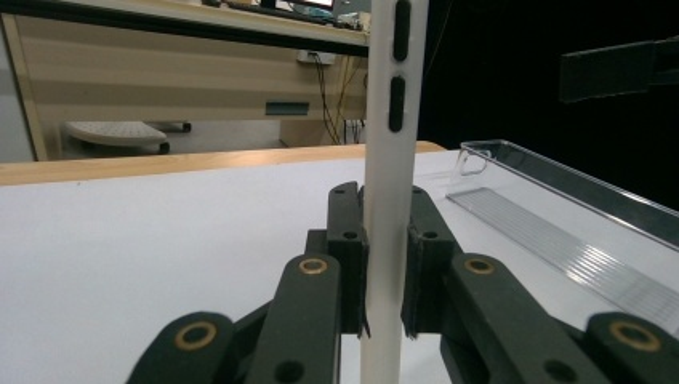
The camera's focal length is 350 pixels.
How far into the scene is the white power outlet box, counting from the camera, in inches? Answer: 58.3in
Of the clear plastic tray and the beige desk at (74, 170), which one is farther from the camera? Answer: the beige desk
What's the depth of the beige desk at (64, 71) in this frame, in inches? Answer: 43.7in
